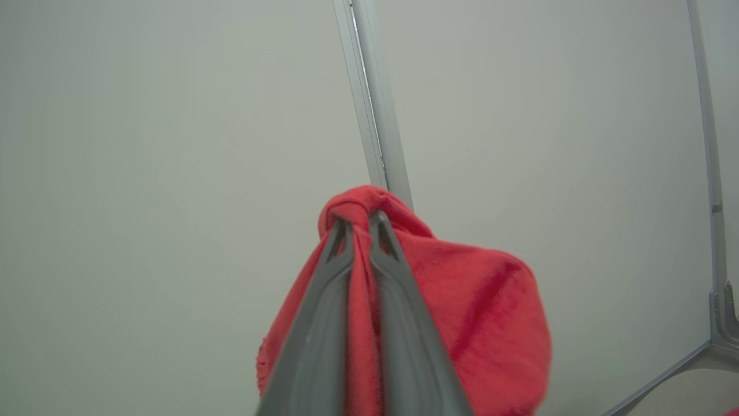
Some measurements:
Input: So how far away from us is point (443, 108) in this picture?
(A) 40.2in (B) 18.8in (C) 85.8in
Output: (B)
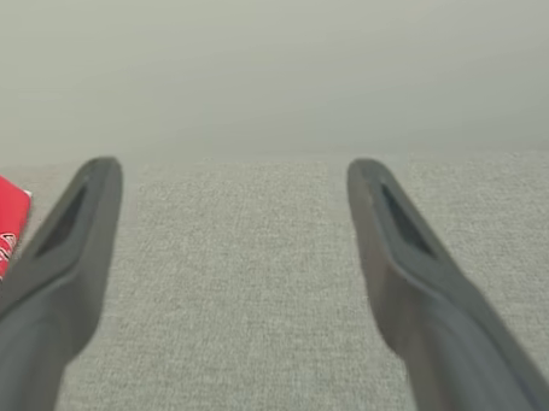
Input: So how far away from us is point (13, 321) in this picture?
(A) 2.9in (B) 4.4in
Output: (A)
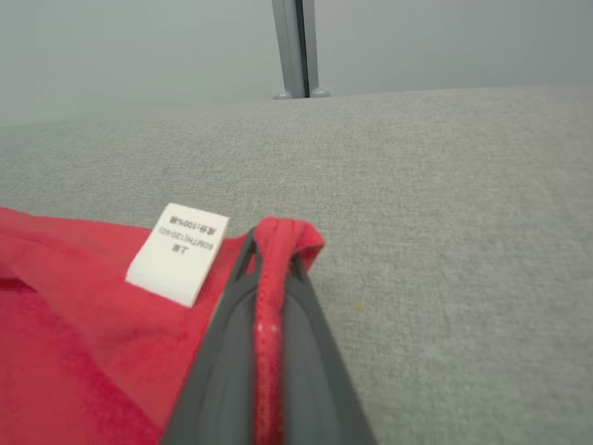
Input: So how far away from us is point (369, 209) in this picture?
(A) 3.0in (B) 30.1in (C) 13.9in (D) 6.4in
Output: (D)
